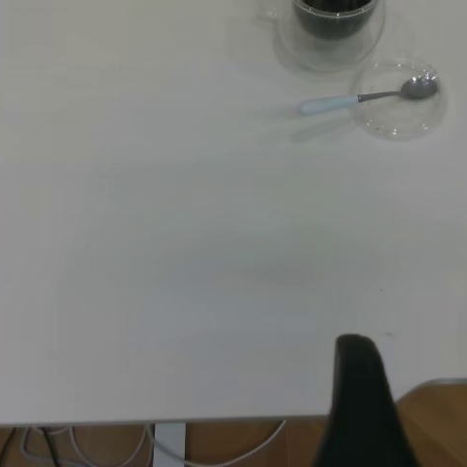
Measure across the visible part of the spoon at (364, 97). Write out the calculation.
Actual size ≈ 13.3 cm
Endpoints: (298, 108), (437, 85)
Size in the image = √((437 − 298)² + (108 − 85)²) = 141 px
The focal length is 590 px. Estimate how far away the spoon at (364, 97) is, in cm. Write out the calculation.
Depth = focal length × actual size / size in the image = 590 × 13.3 / 141 = 55.7 cm
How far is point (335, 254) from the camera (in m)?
0.503
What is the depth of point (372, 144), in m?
0.548
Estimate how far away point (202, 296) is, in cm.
48.9
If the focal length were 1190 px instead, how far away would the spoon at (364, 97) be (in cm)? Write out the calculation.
Depth = focal length × actual size / size in the image = 1190 × 13.3 / 141 = 112.2 cm
